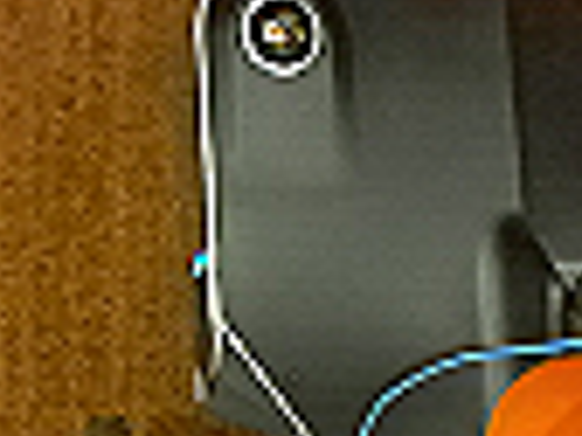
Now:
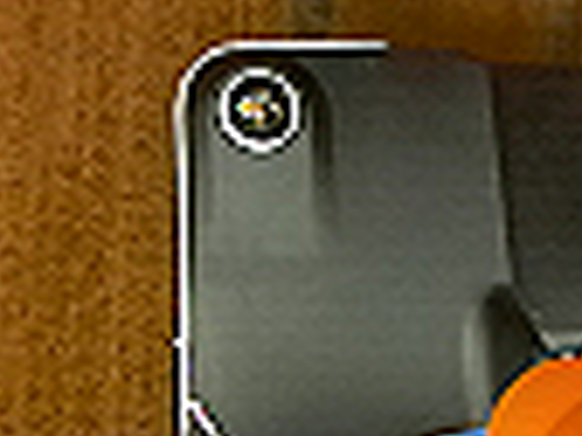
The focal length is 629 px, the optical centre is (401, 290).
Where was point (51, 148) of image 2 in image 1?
[45, 78]
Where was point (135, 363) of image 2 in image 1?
[141, 294]
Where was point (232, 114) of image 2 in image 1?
[252, 36]
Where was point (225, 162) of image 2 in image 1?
[246, 86]
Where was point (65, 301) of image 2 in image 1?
[67, 232]
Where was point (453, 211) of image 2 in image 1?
[469, 140]
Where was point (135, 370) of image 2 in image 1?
[142, 301]
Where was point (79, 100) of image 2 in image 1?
[72, 24]
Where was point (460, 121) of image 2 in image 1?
[476, 50]
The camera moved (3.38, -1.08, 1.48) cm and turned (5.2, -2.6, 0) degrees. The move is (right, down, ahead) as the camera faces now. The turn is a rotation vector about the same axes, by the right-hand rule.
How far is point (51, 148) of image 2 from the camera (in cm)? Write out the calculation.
Same point in image 1: (45, 78)
Lens distortion: small
Corrected for the turn = (45, 78) rotated by (-5.2, 2.6, 0) degrees = (90, 144)
Disparity in x = 90 - 51 = 39 px
Pixels from centre = 90 - 401 = -311 px
Depth = (focal length · move right - pixels from centre · move ahead) / disparity = (629 · 3.38 - (-311) · 1.48) / 39 = (2126.02 - (-460.28)) / 39 = 2586.3 / 39 = 66.3 cm
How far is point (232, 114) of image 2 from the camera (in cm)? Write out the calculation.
Same point in image 1: (252, 36)
Lens distortion: small
Corrected for the turn = (252, 36) rotated by (-5.2, 2.6, 0) degrees = (286, 102)
Disparity in x = 286 - 232 = 54 px
Pixels from centre = 286 - 401 = -115 px
Depth = (focal length · move right - pixels from centre · move ahead) / disparity = (629 · 3.38 - (-115) · 1.48) / 54 = (2126.02 - (-170.2)) / 54 = 2296.22 / 54 = 42.5 cm
